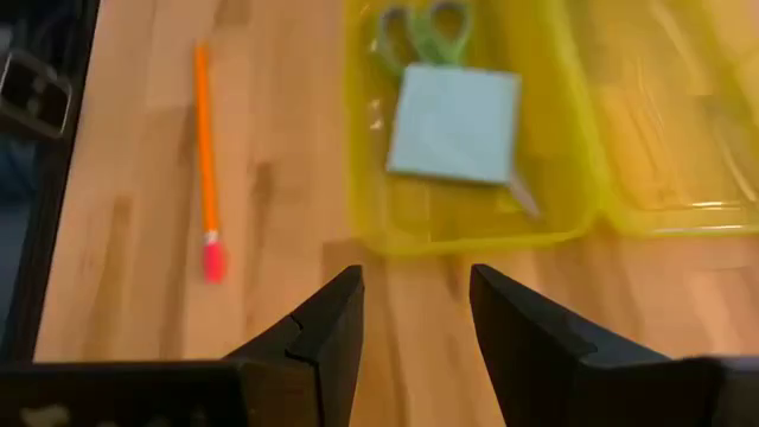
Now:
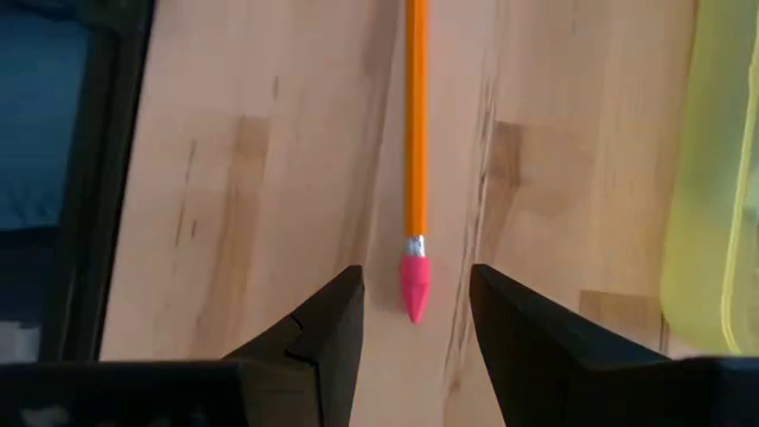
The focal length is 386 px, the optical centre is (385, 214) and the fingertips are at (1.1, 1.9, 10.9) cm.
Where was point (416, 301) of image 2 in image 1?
[215, 270]
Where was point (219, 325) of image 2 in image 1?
[103, 319]
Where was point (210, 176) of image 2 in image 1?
[100, 232]
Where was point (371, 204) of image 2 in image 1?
[187, 223]
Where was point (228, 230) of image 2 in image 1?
[108, 260]
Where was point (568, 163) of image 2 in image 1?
[301, 174]
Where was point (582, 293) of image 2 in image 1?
[320, 244]
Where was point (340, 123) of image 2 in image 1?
[169, 185]
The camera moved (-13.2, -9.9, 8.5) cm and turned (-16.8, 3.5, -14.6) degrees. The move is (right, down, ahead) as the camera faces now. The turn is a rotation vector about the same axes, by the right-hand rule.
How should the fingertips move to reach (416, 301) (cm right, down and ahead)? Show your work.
In image 1: (215, 270)
Lens distortion: small
With the camera's turn undone = (215, 270) rotated by (16.8, -3.5, 14.6) degrees = (189, 107)
Shift in x = 189 − 416 = -227 px
Pixels from centre = 189 − 385 = -196 px
Depth = (focal length × move right − pixels from centre × move ahead) ÷ shift = (386 × (-13.2) − (-196) × 8.5) ÷ (-227) = (-5095.2 − (-1666)) ÷ (-227) = -3429.2 ÷ (-227) = 15.1 cm
Right of the camera = (x − centre x) × depth ÷ focal length = (416 − 385) × 15.1 ÷ 386 = 1.2 cm
Down from the camera = (y − centre y) × depth ÷ focal length = (301 − 214) × 15.1 ÷ 386 = 3.4 cm
Offset = (right, down, depth) − fingertips = (1.2, 3.4, 15.1) − (1.1, 1.9, 10.9) = (0.1, 1.5, 4.2) cm
Would the fingertips close on that exact spot? no
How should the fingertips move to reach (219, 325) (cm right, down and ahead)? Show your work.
In image 1: (103, 319)
Lens distortion: small
With the camera's turn undone = (103, 319) rotated by (16.8, -3.5, 14.6) degrees = (64, 127)
Shift in y = 127 − 325 = -198 px
Pixels from centre = 127 − 214 = -87 px
Depth = (focal length × move down − pixels from centre × move ahead) ÷ shift = (386 × (-9.9) − (-87) × 8.5) ÷ (-198) = (-3821.4 − (-739.5)) ÷ (-198) = -3081.9 ÷ (-198) = 15.6 cm
Right of the camera = (x − centre x) × depth ÷ focal length = (219 − 385) × 15.6 ÷ 386 = -6.7 cm
Down from the camera = (y − centre y) × depth ÷ focal length = (325 − 214) × 15.6 ÷ 386 = 4.5 cm
Offset = (right, down, depth) − fingertips = (-6.7, 4.5, 15.6) − (1.1, 1.9, 10.9) = (-7.8, 2.6, 4.7) cm
Would the fingertips close on that exact spot? no
